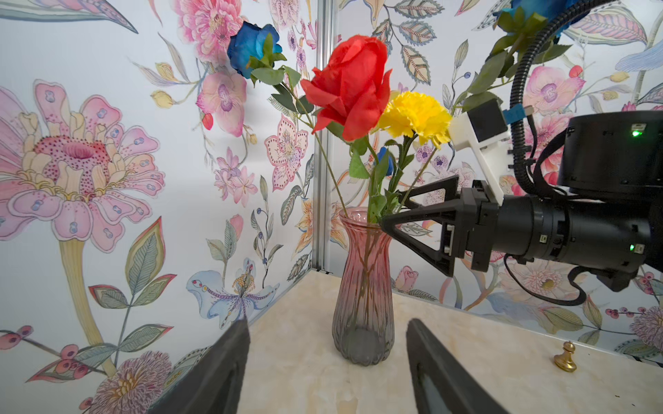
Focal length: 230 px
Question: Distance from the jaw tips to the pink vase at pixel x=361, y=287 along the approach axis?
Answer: 193 mm

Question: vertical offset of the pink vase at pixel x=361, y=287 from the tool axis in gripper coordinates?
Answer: down by 175 mm

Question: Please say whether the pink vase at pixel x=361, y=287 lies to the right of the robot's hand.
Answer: yes

